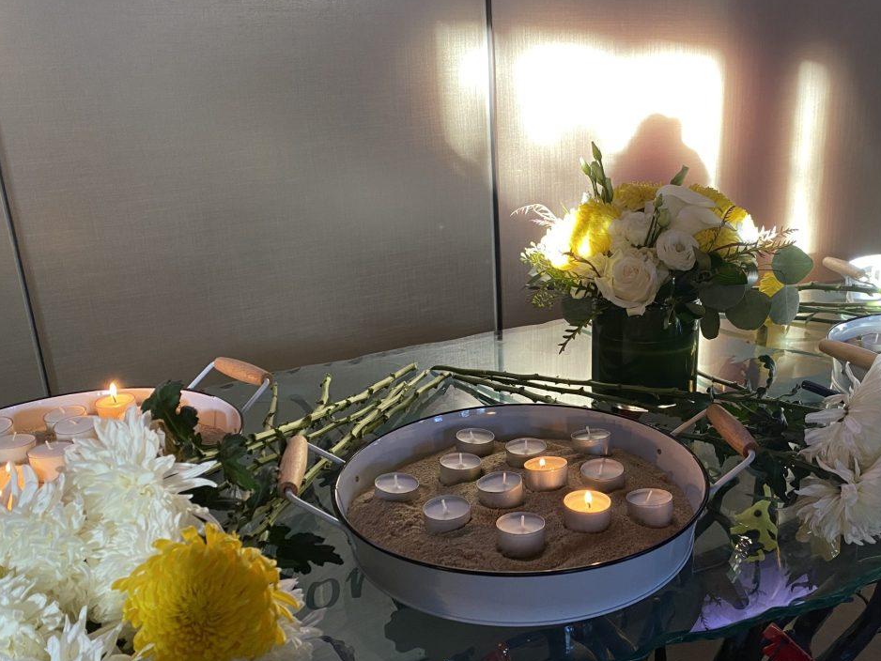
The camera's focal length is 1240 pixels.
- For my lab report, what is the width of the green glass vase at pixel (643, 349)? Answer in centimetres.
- About 11.8 cm
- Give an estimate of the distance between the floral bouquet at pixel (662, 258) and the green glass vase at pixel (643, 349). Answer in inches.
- About 4.9 in
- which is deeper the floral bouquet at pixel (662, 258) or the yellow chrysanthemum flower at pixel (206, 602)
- The floral bouquet
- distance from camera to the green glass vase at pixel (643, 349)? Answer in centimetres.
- About 137.3 cm
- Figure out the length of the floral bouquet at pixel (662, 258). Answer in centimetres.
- About 30.0 cm
